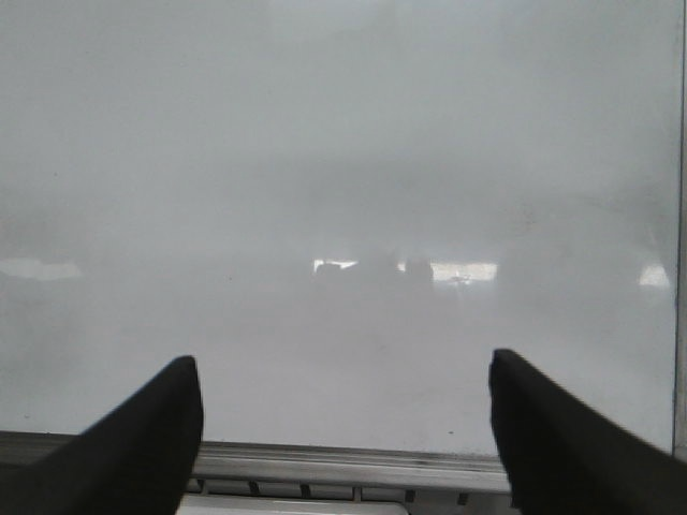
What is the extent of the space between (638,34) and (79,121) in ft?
0.978

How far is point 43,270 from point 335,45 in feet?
0.666

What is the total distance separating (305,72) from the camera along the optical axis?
0.282 m

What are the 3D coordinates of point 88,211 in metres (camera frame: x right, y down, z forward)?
(-0.143, -0.019, 0.292)

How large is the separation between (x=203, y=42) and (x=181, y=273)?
0.125m

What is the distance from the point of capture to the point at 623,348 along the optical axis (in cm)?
28.0

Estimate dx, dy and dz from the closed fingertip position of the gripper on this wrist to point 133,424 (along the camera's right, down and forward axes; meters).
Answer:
(-0.035, -0.003, -0.033)

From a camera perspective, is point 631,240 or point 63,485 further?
point 631,240

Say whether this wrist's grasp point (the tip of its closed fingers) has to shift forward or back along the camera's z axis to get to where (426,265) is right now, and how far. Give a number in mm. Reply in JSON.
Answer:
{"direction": "forward", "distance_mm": 166}

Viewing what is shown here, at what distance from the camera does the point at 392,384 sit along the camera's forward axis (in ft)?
0.941

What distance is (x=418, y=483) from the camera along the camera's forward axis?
282 mm

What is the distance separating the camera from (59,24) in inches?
11.29

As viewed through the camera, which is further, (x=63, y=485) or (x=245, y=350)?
(x=245, y=350)

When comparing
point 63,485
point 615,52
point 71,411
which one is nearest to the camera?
point 63,485

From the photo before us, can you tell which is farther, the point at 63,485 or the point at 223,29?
the point at 223,29

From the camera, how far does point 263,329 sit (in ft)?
0.949

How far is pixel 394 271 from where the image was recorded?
11.19 inches

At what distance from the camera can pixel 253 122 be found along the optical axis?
285mm

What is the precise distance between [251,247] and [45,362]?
134mm

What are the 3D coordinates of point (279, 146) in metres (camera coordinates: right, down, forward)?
(-0.037, -0.054, 0.284)

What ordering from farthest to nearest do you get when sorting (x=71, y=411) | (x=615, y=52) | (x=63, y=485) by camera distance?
(x=71, y=411)
(x=615, y=52)
(x=63, y=485)

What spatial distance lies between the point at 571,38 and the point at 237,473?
29.1 cm

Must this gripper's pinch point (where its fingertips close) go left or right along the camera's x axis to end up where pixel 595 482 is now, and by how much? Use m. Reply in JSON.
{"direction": "right", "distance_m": 0.031}

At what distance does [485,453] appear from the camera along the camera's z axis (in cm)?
28.5

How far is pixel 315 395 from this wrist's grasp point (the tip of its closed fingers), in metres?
0.180

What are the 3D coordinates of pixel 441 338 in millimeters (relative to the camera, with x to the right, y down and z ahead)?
(51, 50, 285)

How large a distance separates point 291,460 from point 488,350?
12.4cm
